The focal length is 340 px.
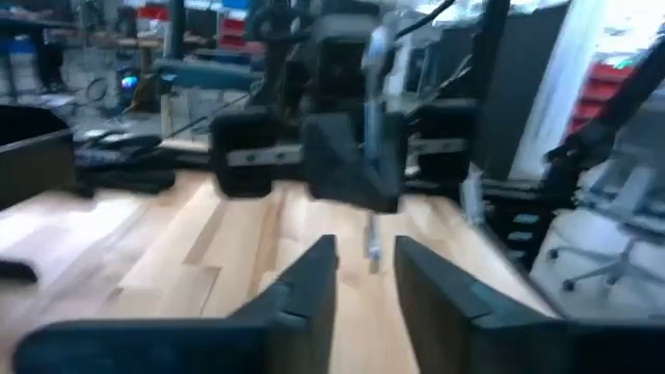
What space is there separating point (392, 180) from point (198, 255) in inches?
11.39

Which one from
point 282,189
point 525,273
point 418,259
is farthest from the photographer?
point 282,189

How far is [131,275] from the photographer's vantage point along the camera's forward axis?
333 millimetres

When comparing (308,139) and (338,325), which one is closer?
(308,139)

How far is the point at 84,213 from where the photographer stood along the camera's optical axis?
0.429 m

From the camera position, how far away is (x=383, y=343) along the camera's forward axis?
0.979ft

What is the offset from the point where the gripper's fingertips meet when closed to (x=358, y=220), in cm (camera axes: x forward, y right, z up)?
(40.8, 2.6, -2.8)

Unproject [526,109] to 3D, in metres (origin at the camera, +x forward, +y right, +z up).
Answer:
(3.060, 1.748, 0.738)

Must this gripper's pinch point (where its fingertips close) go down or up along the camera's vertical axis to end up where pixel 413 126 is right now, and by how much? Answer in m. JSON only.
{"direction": "up", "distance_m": 0.066}

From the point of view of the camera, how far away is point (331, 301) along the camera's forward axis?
0.088 m

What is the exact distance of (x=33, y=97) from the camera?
3.681m

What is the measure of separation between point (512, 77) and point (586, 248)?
1761 millimetres

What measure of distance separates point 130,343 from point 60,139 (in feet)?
0.910

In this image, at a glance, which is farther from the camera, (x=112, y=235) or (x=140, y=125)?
(x=140, y=125)

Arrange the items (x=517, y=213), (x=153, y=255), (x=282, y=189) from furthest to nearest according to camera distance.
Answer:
(x=517, y=213), (x=282, y=189), (x=153, y=255)

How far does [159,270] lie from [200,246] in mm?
57

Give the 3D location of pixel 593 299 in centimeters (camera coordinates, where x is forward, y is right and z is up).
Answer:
(182.9, 142.1, -60.3)

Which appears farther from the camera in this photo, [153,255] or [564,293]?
[564,293]

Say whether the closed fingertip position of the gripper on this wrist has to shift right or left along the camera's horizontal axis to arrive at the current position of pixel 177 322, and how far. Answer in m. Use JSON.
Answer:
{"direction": "left", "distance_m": 0.027}

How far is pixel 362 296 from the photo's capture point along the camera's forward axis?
1.159 ft

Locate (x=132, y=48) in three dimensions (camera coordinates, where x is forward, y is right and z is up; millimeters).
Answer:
(4361, -2659, 1857)

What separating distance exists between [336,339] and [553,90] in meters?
4.325

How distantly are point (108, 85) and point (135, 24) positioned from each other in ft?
2.905

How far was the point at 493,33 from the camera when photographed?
0.553 m

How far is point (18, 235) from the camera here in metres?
0.368

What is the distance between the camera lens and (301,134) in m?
0.216

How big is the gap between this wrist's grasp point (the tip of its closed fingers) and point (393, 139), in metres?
0.114
